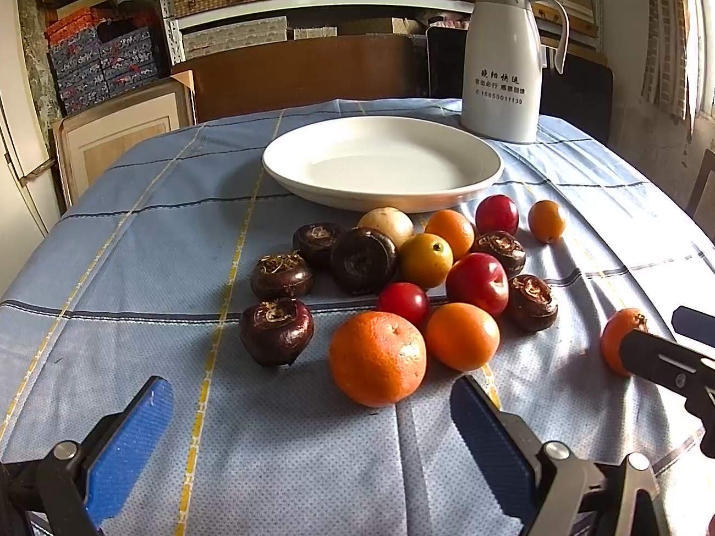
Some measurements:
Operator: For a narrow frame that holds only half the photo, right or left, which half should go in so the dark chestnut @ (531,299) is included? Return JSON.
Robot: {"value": "right"}
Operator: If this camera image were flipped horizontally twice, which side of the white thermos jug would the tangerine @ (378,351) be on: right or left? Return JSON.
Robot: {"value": "left"}
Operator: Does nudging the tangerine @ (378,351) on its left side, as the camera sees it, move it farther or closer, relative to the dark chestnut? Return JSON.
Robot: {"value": "closer"}
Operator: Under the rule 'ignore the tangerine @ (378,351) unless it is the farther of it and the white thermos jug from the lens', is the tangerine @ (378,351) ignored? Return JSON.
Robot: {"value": "yes"}
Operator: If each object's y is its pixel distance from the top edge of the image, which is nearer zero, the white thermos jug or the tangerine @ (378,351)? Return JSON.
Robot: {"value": "the white thermos jug"}
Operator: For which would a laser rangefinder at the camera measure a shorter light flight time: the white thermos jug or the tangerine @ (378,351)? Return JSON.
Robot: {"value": "the tangerine"}
